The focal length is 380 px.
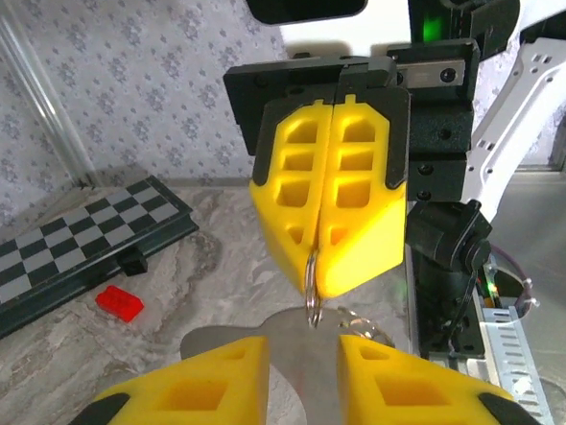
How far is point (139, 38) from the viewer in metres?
0.700

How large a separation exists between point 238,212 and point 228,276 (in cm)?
16.0

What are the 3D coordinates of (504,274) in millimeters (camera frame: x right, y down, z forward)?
(299, 84, 493)

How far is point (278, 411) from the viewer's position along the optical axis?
0.396 m

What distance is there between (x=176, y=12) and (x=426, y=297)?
61.4cm

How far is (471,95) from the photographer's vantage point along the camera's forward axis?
0.488 ft

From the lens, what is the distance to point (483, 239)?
388 millimetres

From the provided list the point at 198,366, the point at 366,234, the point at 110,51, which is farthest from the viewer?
the point at 110,51

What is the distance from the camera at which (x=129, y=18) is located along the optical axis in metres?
0.682

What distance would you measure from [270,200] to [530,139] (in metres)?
0.376

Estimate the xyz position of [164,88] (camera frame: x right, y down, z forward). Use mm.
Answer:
(-233, -244, 751)

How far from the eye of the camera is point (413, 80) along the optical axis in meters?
0.149

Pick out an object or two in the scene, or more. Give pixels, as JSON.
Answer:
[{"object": "flat silver key", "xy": [306, 374]}, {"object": "keyring", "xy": [313, 295]}]

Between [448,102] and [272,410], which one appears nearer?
[448,102]

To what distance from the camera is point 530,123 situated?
37.3 cm

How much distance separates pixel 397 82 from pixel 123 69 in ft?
2.401

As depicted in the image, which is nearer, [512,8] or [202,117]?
[512,8]

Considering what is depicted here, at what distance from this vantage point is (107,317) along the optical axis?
0.536m
